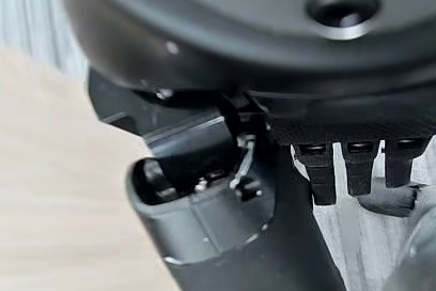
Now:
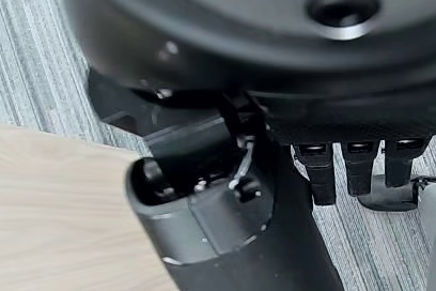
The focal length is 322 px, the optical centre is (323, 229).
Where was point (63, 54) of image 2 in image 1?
hidden
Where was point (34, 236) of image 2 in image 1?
[27, 170]
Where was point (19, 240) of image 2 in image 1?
[11, 169]
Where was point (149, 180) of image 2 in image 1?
on the gripper
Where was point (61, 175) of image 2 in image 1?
[66, 117]
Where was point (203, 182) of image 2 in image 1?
on the gripper
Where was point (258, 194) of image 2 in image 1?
on the gripper
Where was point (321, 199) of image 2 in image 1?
on the gripper
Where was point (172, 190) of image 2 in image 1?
on the gripper
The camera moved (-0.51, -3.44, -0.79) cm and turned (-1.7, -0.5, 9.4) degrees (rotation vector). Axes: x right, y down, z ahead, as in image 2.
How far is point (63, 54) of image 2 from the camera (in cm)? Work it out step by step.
In image 1: hidden, so can't triangulate
Depth ≈ 67.0 cm
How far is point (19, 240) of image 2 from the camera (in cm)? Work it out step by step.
In image 1: (11, 169)
Lens distortion: small
With the camera's turn undone = (11, 169) rotated by (1.7, 0.5, -9.4) degrees = (9, 211)
Shift in y = 211 - 240 = -29 px
Pixels from centre = 211 - 229 = -18 px
Depth = (focal length * move down - pixels from centre * move ahead) / shift = (322 * (-3.44) - (-18) * (-0.79)) / (-29) = (-1107.68 - 14.22) / (-29) = -1121.9 / (-29) = 38.7 cm
